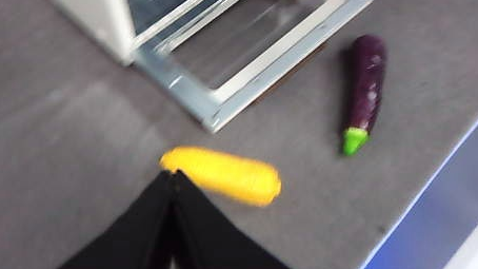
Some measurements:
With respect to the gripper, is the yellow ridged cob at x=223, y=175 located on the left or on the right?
Right

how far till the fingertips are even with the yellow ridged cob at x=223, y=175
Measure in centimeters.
About 34.7 cm

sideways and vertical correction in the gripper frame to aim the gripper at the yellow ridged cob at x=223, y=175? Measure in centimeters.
Right by 5.6 cm / down by 19.8 cm

